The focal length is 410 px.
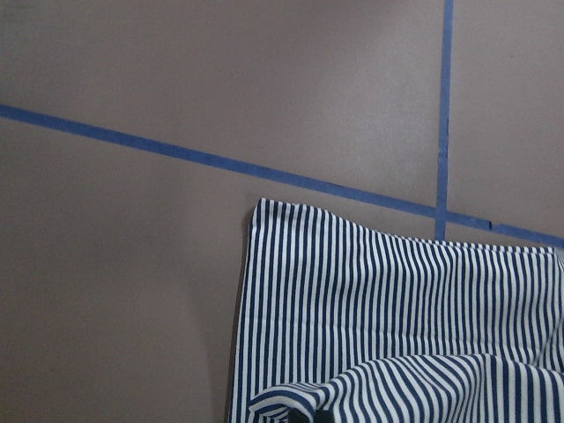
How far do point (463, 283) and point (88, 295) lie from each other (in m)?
0.29

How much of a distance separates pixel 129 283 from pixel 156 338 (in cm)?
4.4

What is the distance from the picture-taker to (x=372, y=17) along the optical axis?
0.39 meters

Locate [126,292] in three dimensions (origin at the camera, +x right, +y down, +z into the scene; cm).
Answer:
(-11.1, 5.6, 29.1)

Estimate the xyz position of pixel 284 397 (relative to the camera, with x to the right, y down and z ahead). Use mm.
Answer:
(1, 100, 223)

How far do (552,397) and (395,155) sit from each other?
8.24 inches

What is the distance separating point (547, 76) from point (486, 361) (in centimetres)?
31.2

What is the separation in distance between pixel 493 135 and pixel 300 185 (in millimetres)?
199

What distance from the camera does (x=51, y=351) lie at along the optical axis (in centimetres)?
27.3

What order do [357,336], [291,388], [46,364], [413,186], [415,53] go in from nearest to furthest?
[291,388]
[46,364]
[357,336]
[413,186]
[415,53]

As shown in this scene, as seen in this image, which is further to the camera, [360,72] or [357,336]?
[360,72]

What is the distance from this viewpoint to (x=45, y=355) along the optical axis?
0.892 feet

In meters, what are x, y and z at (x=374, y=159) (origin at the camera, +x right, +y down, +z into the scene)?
(0.080, -0.047, 0.355)

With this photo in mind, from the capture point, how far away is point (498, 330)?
1.092ft

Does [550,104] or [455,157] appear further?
[550,104]

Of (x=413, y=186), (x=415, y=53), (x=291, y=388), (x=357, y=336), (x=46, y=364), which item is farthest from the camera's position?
(x=415, y=53)

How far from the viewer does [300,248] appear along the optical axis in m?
0.31

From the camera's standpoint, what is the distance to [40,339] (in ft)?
0.90

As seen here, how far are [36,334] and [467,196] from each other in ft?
1.17

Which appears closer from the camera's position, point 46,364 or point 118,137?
point 46,364

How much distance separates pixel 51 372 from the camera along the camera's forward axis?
270 millimetres

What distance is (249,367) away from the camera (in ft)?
0.95

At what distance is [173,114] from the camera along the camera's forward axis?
331mm
